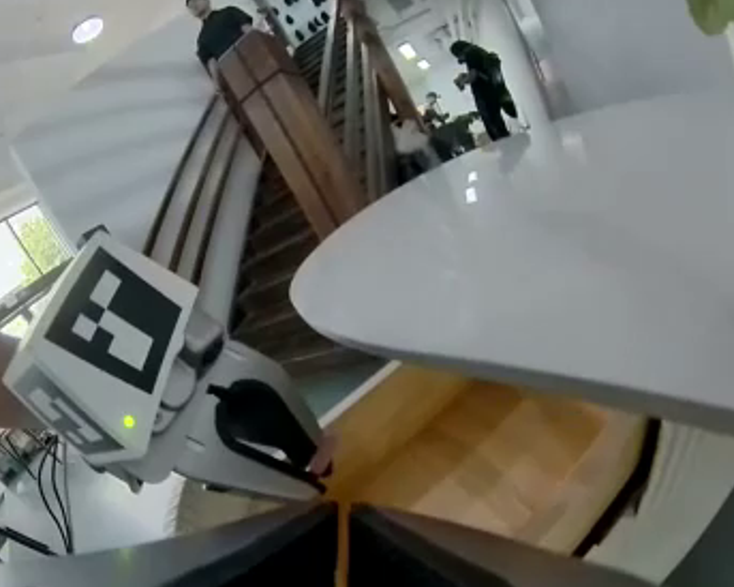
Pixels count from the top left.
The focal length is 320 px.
depth at the surface at 506,513:
0.2 metres
estimated depth of the surface at 437,461:
0.3 metres
the surface at 221,213 z distance from camera:
2.4 metres
straight-line distance the surface at 495,513 to the surface at 223,294:
2.3 metres
the surface at 223,294 distance to camera:
2.2 metres
estimated 3D distance, the surface at 437,461 to the surface at 221,213:
2.6 metres
Euclidean the surface at 191,78–the surface at 506,513:
3.6 metres
